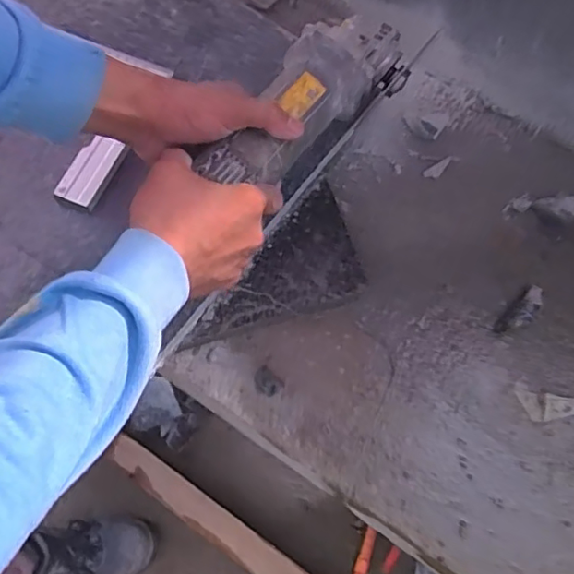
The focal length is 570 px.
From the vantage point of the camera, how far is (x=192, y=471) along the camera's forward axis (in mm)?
1148

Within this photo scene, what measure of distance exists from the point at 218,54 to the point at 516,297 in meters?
0.382

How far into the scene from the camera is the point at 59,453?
28.2 centimetres

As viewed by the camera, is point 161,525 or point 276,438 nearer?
point 276,438

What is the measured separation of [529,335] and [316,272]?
0.208m

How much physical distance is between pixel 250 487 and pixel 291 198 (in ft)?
2.589

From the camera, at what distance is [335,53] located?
455 mm

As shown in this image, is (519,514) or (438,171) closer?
(519,514)

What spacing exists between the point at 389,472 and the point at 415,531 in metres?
0.049

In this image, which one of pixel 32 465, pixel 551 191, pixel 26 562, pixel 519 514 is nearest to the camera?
pixel 32 465

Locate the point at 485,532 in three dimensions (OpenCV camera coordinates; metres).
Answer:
(0.164, 0.202, 0.470)

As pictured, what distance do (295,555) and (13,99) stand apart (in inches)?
39.37

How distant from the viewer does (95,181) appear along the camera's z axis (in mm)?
504

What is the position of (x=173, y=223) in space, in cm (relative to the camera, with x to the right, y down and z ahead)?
(-7.3, -4.1, 36.6)

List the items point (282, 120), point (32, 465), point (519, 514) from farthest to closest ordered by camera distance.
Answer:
point (519, 514), point (282, 120), point (32, 465)

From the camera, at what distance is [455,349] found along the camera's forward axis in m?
0.526

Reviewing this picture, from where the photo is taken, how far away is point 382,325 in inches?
20.83

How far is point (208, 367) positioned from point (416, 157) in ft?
1.000

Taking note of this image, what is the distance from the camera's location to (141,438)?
1.146 meters

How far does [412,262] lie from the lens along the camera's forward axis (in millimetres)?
559

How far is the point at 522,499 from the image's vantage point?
48.1 cm

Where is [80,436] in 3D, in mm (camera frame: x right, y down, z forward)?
(-106, 76, 292)

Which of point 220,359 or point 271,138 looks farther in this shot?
point 220,359
